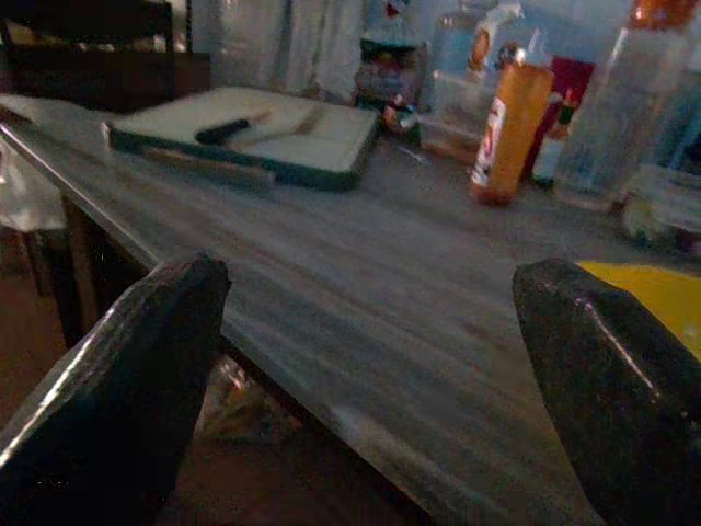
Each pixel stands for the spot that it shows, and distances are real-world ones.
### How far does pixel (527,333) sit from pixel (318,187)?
38.6 centimetres

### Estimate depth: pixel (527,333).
9.3 centimetres

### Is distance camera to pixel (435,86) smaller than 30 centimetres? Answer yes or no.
No

